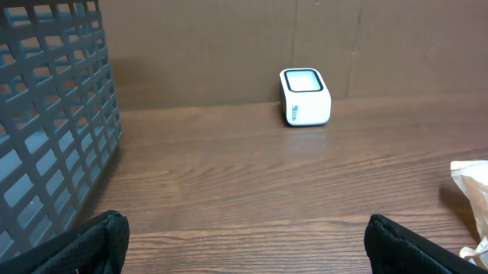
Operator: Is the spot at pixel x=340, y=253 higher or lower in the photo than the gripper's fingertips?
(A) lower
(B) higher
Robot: (A)
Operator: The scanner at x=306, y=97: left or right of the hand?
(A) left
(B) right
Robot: (B)
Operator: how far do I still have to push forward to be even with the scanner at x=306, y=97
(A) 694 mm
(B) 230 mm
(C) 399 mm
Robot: (C)
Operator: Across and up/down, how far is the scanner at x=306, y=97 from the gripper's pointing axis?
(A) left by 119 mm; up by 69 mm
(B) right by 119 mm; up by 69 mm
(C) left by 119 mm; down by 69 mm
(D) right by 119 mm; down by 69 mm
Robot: (D)
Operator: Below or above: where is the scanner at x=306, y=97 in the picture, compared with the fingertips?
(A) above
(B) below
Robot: (A)
